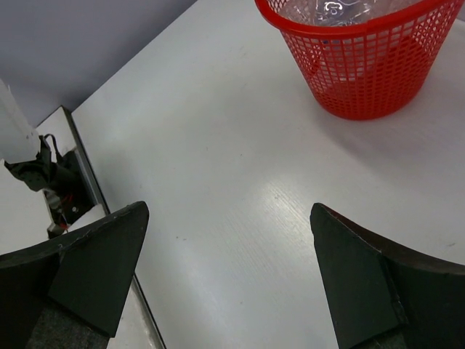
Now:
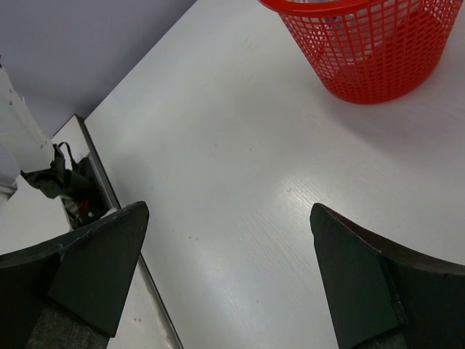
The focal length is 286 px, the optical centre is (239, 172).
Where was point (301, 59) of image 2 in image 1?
[293, 70]
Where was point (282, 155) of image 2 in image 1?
[272, 163]
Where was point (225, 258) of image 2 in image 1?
[211, 260]
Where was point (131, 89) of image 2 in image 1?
[122, 85]
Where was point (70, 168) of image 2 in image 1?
[55, 161]
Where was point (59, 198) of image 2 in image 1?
[42, 191]
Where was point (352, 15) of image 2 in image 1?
[349, 41]
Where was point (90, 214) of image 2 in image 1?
[74, 209]
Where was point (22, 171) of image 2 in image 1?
[6, 162]
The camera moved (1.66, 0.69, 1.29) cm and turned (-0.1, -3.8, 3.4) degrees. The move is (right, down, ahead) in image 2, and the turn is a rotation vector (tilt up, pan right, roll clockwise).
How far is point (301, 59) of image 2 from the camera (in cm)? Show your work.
Same point in image 1: (293, 70)
Lens distortion: small
Corrected for the turn = (293, 70) rotated by (0.1, 3.8, -3.4) degrees = (307, 64)
Shift in x = 307 − 301 = 6 px, too small to triangulate
Depth by eye ≈ 52.9 cm
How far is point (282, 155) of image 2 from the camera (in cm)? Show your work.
Same point in image 1: (272, 163)
Lens distortion: small
Corrected for the turn = (272, 163) rotated by (0.1, 3.8, -3.4) degrees = (291, 160)
Shift in x = 291 − 282 = 9 px, too small to triangulate
Depth by eye ≈ 47.0 cm
